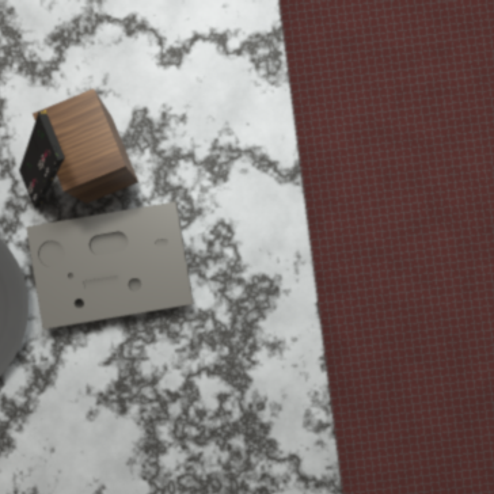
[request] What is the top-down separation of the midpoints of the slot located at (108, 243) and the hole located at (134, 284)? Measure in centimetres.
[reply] 5.8 cm
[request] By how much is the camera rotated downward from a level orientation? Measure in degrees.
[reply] 86°
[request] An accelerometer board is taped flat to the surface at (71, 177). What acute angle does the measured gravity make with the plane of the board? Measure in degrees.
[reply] 90°
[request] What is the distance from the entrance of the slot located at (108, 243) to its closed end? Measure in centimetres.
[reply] 0.8 cm
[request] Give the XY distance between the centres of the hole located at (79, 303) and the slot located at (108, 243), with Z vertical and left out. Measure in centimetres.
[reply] 7.9 cm
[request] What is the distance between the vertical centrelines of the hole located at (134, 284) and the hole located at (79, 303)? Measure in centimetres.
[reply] 6.9 cm
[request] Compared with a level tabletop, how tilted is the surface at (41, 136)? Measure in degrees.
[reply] 63°
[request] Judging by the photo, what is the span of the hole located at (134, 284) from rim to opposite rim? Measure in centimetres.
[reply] 1.6 cm
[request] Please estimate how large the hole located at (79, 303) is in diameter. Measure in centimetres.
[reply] 1.2 cm
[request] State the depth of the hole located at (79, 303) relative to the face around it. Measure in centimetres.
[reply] 1.7 cm
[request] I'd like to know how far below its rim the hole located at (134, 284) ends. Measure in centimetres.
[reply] 1.0 cm
